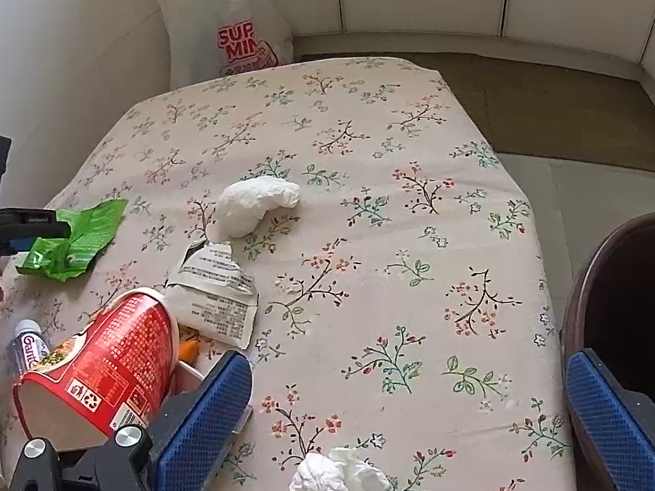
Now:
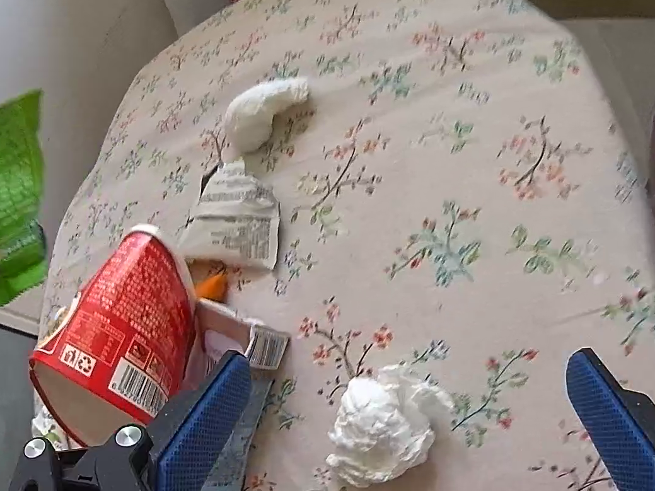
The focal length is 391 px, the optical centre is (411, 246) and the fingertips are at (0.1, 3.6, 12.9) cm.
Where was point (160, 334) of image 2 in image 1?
[154, 388]
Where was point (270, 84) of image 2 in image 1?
[264, 180]
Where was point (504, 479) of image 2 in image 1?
out of view
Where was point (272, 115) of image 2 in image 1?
[263, 212]
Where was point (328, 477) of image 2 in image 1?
out of view
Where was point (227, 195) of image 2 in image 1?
[212, 274]
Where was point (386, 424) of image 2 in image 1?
out of view
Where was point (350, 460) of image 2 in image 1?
out of view
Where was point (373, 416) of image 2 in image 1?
[325, 484]
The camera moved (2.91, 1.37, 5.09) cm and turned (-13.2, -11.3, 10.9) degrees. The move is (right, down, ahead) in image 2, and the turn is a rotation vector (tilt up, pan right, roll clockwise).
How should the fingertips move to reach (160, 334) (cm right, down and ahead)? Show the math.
Same point in image 1: (154, 388)
Lens distortion: large, but it mostly cancels out here
Without the rotation = (154, 388) rotated by (13.2, 11.3, -10.9) degrees = (282, 316)
Parallax in x = 282 - 160 = 122 px
Pixels from centre = 282 - 411 = -129 px
Depth = (focal length · move right - pixels from centre · move ahead) / parallax = (391 · 2.91 - (-129) · 5.09) / 122 = (1137.81 - (-656.61)) / 122 = 1794.42 / 122 = 14.7 cm
Right of the camera ≈ -11.4 cm
Down from the camera ≈ 4.0 cm
Offset = (right, down, depth) - fingertips = (-11.4, 4.0, 14.7) - (0.1, 3.6, 12.9) = (-11.5, 0.4, 1.8) cm
Between the fingers? no
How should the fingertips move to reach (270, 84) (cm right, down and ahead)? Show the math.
Same point in image 1: (264, 180)
Lens distortion: too large to triangulate
Depth ≈ 25.2 cm
Right of the camera ≈ -10.2 cm
Down from the camera ≈ -11.8 cm
Offset = (right, down, depth) - fingertips = (-10.2, -11.8, 25.2) - (0.1, 3.6, 12.9) = (-10.3, -15.4, 12.3) cm
Between the fingers? no
